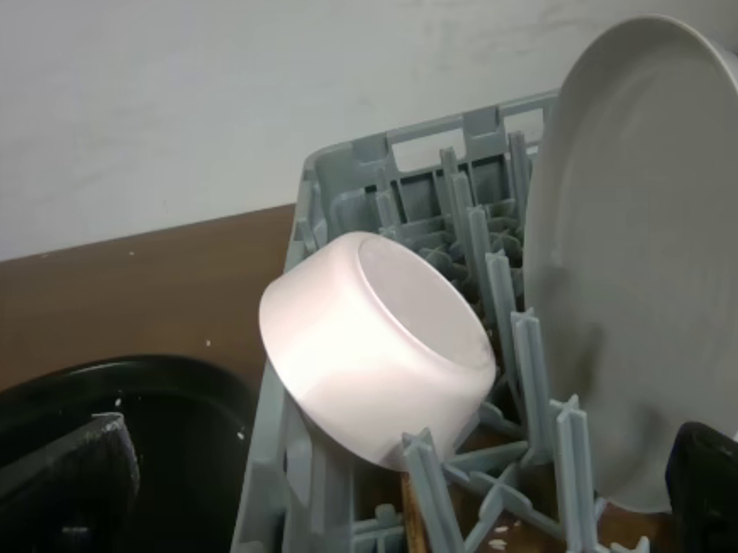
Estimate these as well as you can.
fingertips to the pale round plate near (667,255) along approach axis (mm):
124
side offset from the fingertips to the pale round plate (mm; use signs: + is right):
107
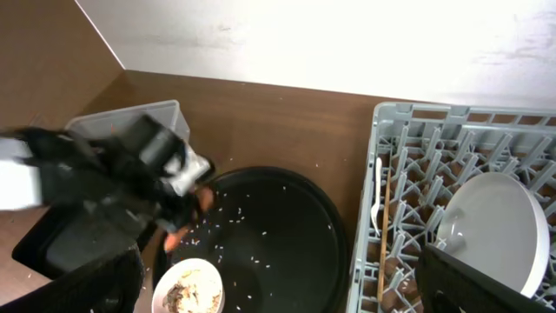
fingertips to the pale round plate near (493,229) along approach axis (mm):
224
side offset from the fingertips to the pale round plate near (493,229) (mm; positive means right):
284
